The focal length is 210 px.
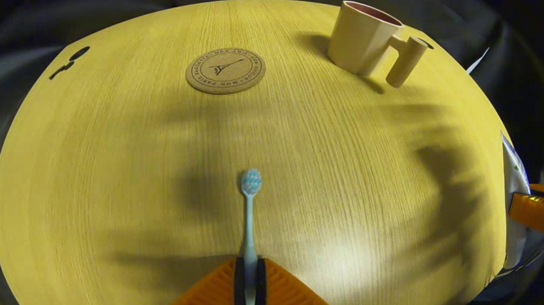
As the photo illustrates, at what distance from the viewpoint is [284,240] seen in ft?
0.47

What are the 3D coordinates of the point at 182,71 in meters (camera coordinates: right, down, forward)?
(-0.105, -0.114, 0.219)

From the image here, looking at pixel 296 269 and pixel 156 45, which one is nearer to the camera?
pixel 296 269

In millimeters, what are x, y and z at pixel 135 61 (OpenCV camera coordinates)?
(-189, -157, 228)

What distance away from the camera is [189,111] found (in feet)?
0.63

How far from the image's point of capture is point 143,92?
20.1 cm

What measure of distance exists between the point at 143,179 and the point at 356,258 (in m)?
0.20

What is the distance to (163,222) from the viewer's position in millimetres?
141

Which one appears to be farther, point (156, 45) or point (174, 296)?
point (156, 45)

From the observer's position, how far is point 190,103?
0.20m

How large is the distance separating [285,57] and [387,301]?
1.056 feet

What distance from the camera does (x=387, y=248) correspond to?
0.15m

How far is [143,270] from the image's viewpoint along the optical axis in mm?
118

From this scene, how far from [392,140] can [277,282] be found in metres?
0.19

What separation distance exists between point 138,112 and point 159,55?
11.9 cm

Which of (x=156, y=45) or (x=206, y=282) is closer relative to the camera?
(x=206, y=282)

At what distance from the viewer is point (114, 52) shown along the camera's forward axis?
24.1 centimetres

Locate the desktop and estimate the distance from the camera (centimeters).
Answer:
(110, 181), 15.0 centimeters
